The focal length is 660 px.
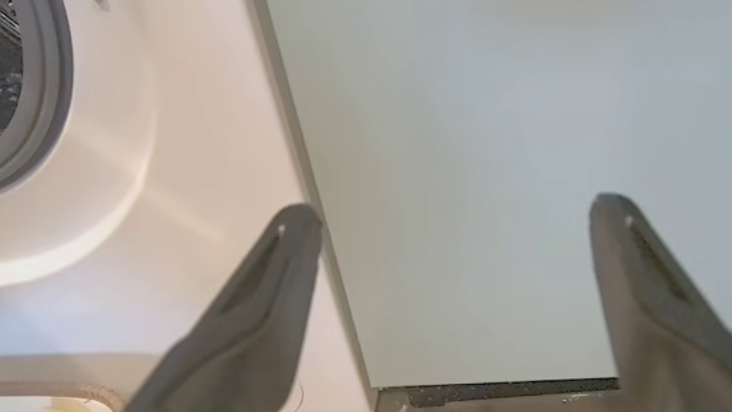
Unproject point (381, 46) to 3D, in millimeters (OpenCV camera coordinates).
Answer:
(10, -98, 403)

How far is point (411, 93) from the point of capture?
42.1 cm

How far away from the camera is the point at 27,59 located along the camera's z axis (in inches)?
18.41

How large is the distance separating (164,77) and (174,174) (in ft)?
0.255

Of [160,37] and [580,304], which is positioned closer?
[160,37]

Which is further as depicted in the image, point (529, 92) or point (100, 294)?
point (100, 294)

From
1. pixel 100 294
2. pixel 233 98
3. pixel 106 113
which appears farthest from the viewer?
pixel 100 294

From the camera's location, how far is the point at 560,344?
55.2cm

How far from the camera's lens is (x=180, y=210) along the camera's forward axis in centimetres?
50.8

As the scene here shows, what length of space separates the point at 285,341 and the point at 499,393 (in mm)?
580

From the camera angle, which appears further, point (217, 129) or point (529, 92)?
point (217, 129)

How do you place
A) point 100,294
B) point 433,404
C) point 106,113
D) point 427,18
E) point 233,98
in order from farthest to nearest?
point 433,404, point 100,294, point 106,113, point 233,98, point 427,18

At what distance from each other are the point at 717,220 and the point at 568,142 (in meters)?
0.133

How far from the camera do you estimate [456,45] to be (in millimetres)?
395

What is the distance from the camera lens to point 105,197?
532mm

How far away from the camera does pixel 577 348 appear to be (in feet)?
1.810

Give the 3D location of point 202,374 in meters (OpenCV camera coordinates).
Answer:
(-0.018, 0.019, 0.080)

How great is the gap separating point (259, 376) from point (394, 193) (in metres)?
0.389

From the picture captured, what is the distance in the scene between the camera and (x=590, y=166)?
0.438 meters

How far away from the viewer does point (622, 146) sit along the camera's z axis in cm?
42.4

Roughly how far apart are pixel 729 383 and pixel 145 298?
0.555m

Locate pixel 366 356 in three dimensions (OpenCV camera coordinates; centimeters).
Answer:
(0.3, 12.8, 58.6)

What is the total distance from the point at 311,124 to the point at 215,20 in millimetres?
89
